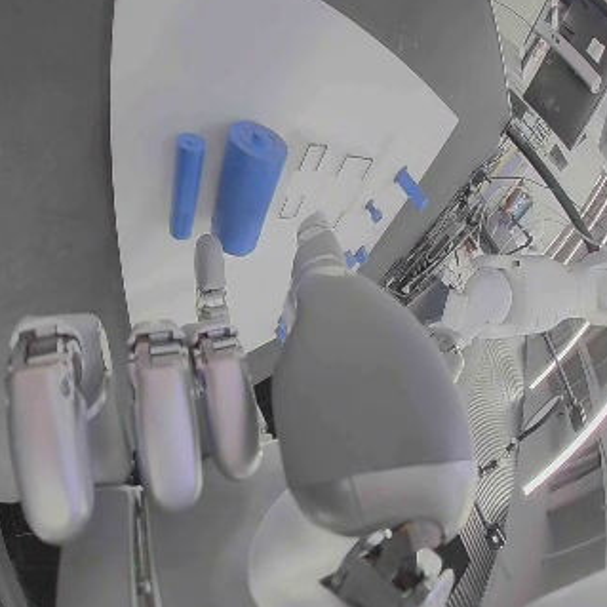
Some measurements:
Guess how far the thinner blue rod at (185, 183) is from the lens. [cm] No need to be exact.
~11 cm

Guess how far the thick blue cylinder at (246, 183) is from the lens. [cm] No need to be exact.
~12 cm

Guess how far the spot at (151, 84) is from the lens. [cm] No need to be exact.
~8 cm

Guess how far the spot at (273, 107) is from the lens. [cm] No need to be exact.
~13 cm

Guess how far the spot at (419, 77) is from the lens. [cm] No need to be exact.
~18 cm

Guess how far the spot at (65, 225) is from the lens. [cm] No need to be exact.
~10 cm

